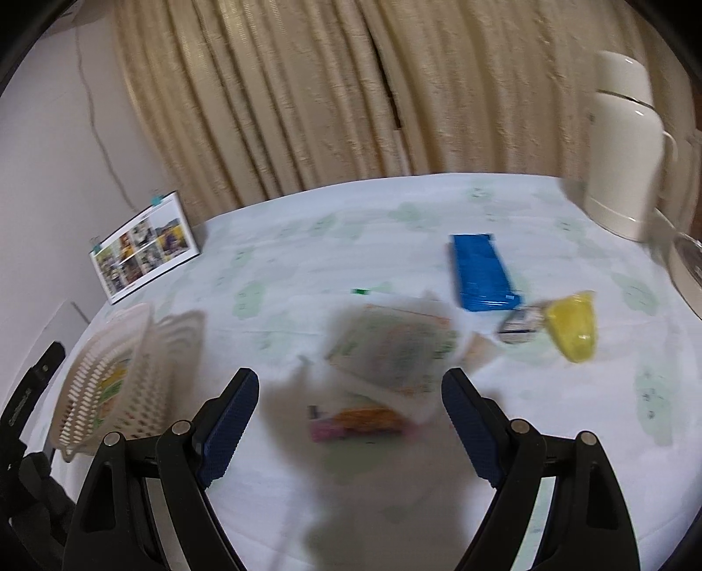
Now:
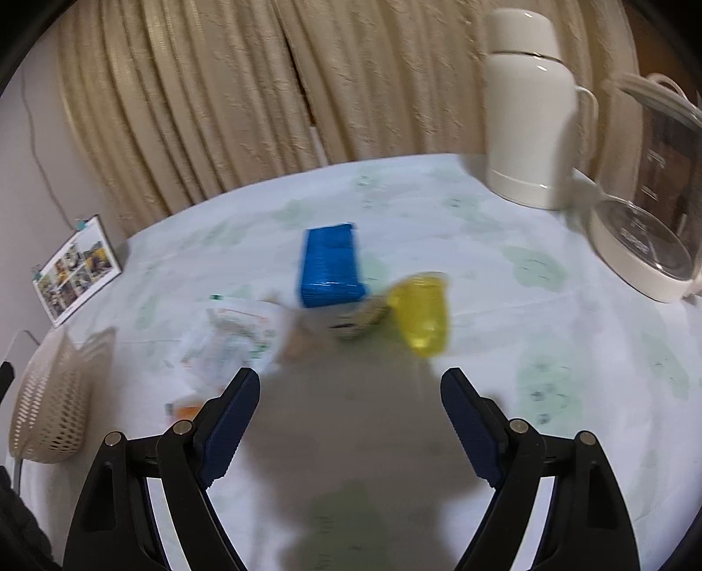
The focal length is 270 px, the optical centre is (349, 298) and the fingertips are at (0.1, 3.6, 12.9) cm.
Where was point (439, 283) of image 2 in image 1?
[590, 301]
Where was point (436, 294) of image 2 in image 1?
[588, 310]
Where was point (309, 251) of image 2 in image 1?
[463, 257]
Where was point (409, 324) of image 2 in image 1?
[567, 334]
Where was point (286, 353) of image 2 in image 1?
[467, 354]
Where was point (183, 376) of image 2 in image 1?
[330, 374]
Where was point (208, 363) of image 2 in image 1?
[380, 361]
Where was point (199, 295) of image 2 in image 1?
[326, 287]
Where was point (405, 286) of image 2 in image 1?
[565, 300]
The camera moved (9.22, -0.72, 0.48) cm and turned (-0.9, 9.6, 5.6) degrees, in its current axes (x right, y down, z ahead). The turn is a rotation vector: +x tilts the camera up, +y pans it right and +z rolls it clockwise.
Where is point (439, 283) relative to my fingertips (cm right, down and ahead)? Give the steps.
In image 1: (590, 301)
Lens distortion: too large to triangulate
Estimated depth: about 15.5 cm
Right of the camera: about 5.4 cm
Down from the camera: about -0.8 cm
Offset = (right, down, depth) - fingertips = (5.4, -0.8, 15.5) - (0.1, 3.6, 12.9) = (5.3, -4.4, 2.6) cm
Is that point where the fingertips would close? no
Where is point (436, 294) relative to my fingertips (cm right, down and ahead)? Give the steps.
In image 1: (588, 310)
Lens distortion: too large to triangulate
Estimated depth: about 15.2 cm
Right of the camera: about 5.1 cm
Down from the camera: about -0.2 cm
Offset = (right, down, depth) - fingertips = (5.1, -0.2, 15.2) - (0.1, 3.6, 12.9) = (5.0, -3.8, 2.3) cm
Is that point where the fingertips would close? no
